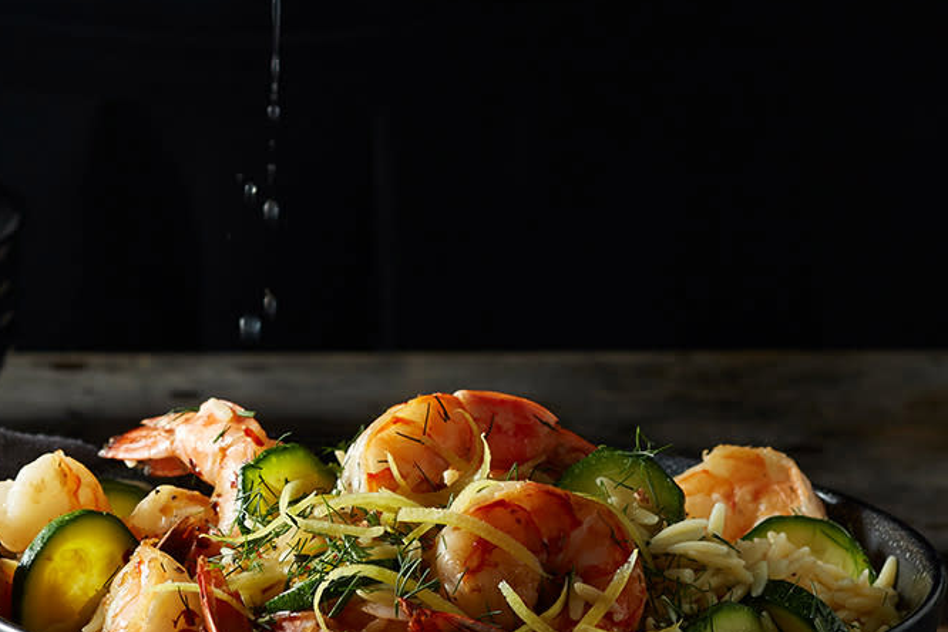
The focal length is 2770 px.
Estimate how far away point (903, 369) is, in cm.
115.1
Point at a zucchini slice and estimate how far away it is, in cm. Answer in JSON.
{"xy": [69, 571], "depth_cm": 75.7}
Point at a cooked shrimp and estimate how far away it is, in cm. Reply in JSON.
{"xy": [457, 444], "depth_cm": 79.4}
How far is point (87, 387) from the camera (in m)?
1.131
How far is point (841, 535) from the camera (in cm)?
78.4
